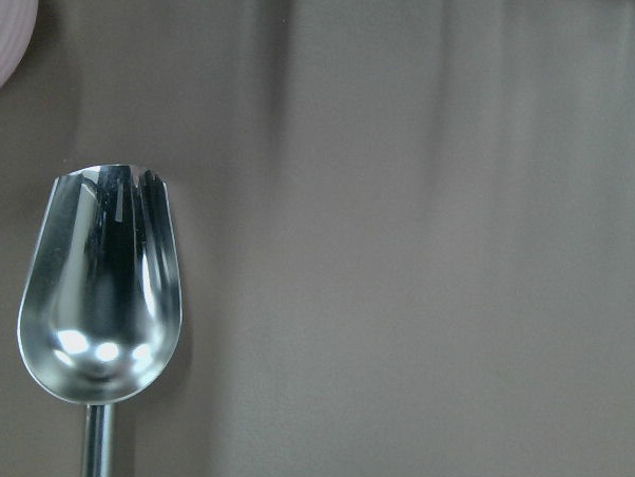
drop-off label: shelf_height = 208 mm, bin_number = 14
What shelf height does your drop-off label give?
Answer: The label gives a shelf height of 208 mm.
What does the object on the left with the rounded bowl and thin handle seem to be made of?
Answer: Shiny metal, likely stainless steel
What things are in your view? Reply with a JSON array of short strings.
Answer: ["scoop", "pale rounded object at the top left edge", "grey surface"]
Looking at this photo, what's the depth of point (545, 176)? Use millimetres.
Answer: about 336 mm
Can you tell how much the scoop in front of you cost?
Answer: No, I can't tell its price from the photo.
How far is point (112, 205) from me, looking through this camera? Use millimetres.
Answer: about 311 mm
